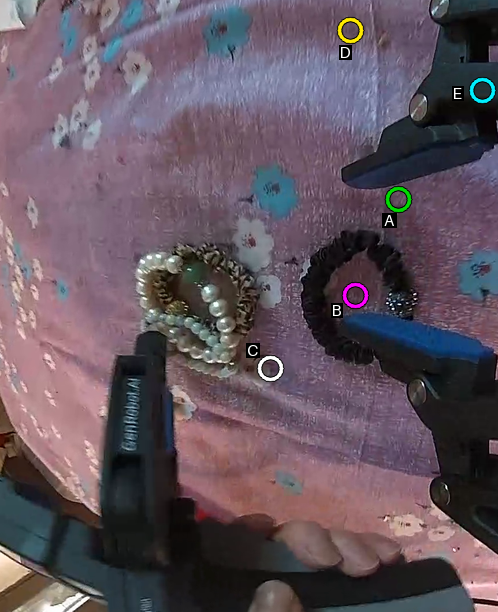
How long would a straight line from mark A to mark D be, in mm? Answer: Around 73 mm.
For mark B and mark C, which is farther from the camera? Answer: Looks like mark C.
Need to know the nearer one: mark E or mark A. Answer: It looks like mark E is nearer.
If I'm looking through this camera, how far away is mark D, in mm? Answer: I'd say 106 mm.
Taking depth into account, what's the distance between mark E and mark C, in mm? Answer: 161 mm or so.
